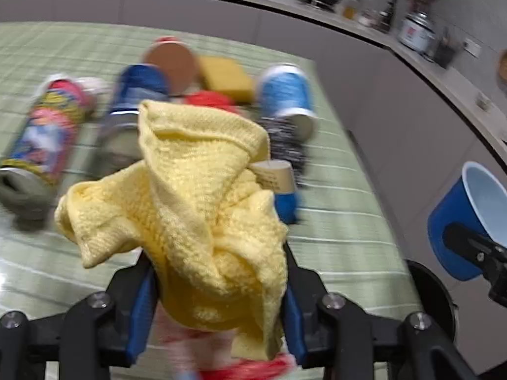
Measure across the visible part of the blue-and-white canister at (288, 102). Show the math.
Real size ≈ 5.6 cm
Edge pixels: (260, 110), (310, 97)
Apparent size = √((310 - 260)² + (110 - 97)²) = 52 px
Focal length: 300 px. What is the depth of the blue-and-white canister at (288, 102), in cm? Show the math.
Distance from the camera = focal length × real size / apparent size = 300 × 5.6 / 52 = 32.3 cm
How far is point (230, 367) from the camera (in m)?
0.124
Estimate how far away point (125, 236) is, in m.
0.090
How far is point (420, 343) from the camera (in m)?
0.052
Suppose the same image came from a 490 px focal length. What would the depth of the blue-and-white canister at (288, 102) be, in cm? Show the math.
Distance from the camera = focal length × real size / apparent size = 490 × 5.6 / 52 = 52.8 cm
